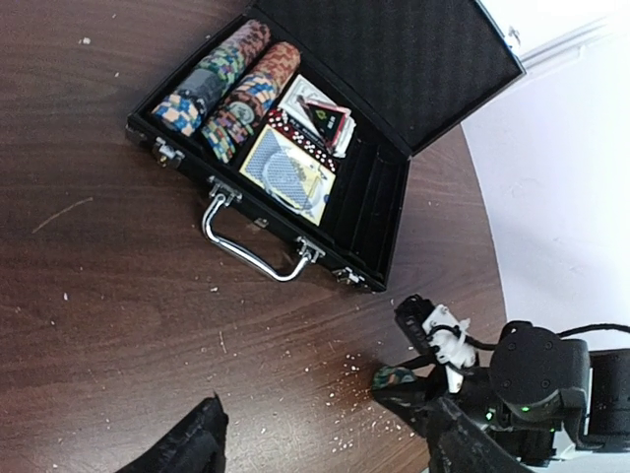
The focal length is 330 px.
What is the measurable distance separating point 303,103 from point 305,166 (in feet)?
0.263

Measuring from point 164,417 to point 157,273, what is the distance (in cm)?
11.3

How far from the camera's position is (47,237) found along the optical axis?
18.4 centimetres

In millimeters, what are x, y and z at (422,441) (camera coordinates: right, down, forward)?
(135, 266, 384)

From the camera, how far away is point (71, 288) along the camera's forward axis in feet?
0.623

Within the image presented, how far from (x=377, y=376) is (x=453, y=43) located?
0.405 meters

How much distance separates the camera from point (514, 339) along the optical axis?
19.9 cm

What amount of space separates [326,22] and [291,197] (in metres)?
0.220

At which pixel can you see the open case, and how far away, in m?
[394, 58], 0.354 m

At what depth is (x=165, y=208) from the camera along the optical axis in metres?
0.251

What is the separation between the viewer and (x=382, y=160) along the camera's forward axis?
42.4 centimetres

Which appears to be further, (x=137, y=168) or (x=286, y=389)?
(x=286, y=389)

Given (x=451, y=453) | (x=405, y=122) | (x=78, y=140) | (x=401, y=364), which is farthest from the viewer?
(x=405, y=122)

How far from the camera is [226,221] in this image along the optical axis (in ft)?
0.937

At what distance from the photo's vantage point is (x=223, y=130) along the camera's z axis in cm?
25.3

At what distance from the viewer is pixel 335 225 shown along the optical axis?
349 millimetres

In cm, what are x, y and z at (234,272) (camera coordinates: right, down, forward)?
(-7.7, 2.3, 27.9)

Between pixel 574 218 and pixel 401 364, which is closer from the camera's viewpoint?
pixel 401 364
